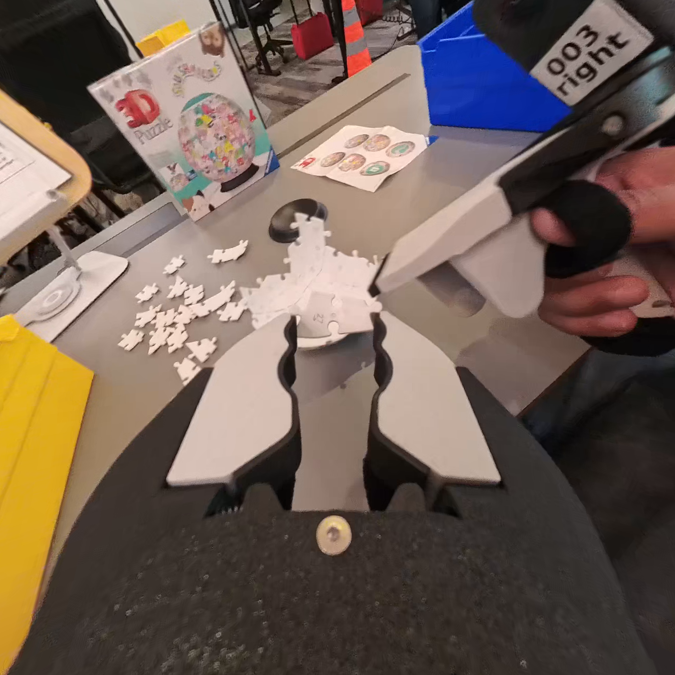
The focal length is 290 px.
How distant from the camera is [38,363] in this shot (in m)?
0.294

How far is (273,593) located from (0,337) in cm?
41.6

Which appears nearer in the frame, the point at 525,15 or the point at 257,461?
the point at 257,461

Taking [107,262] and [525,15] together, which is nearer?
[525,15]

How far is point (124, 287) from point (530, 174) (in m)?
0.541

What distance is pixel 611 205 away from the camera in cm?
10.3

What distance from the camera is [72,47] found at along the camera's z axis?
113.6cm

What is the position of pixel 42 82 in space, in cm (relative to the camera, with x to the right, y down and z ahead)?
(-118.3, -102.4, 114.9)

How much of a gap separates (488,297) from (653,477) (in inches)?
7.04

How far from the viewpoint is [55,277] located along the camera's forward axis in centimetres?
54.3

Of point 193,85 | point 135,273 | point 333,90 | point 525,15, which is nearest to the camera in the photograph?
point 525,15

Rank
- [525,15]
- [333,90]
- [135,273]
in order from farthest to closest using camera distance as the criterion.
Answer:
[333,90] → [135,273] → [525,15]

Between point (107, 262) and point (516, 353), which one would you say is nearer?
point (516, 353)

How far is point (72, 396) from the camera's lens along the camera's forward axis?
1.037 feet

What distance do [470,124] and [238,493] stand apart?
0.541 meters

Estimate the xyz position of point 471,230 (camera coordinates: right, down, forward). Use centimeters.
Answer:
(5.1, -4.1, 10.9)

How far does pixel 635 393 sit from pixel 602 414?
1.13 inches

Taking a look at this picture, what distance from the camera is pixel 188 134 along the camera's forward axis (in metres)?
0.434

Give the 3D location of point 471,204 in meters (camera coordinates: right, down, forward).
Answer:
(0.050, -0.050, 0.107)

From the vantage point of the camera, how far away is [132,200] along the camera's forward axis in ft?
8.260

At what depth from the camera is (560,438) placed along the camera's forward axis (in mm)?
256

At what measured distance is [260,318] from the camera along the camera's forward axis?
0.264 meters

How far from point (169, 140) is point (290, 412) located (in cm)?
52.4
